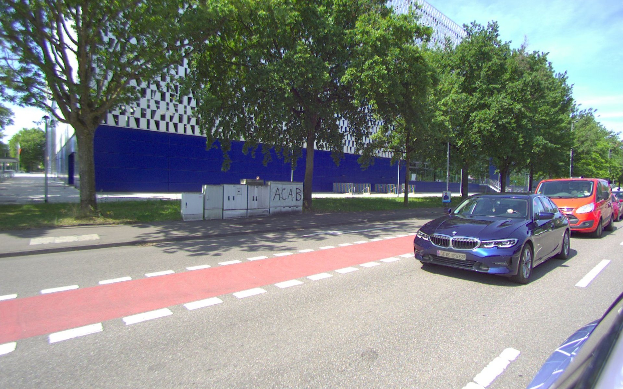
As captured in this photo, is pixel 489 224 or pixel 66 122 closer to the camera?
pixel 489 224

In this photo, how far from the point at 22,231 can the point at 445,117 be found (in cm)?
2172

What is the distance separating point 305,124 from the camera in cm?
1616

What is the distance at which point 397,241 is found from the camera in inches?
372

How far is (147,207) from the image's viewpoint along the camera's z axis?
15586mm

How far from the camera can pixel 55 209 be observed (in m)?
13.6

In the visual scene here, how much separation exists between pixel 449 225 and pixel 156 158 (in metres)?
24.9

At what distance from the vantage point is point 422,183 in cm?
5161

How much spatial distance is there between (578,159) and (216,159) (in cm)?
5244

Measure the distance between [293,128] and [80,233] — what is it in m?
11.8

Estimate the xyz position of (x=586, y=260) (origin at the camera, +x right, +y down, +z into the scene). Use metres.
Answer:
(5.84, 1.41, 6.73)

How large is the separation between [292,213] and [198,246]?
8039 mm

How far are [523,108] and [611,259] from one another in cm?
2303

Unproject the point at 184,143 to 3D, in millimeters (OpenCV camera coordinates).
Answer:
(-10337, -3854, 27164)

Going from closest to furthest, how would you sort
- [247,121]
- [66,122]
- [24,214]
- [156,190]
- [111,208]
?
[66,122], [24,214], [111,208], [247,121], [156,190]

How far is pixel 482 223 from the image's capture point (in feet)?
17.9

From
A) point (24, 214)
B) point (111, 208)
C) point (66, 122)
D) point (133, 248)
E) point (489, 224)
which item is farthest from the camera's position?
point (111, 208)

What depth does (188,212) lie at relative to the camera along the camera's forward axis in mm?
12855

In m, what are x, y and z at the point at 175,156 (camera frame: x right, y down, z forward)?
(-10.94, -2.71, 26.70)

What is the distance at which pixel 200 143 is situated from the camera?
28.0 metres

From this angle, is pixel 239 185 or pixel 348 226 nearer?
pixel 348 226

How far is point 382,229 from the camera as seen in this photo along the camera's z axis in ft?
40.0

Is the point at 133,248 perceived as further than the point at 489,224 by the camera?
Yes
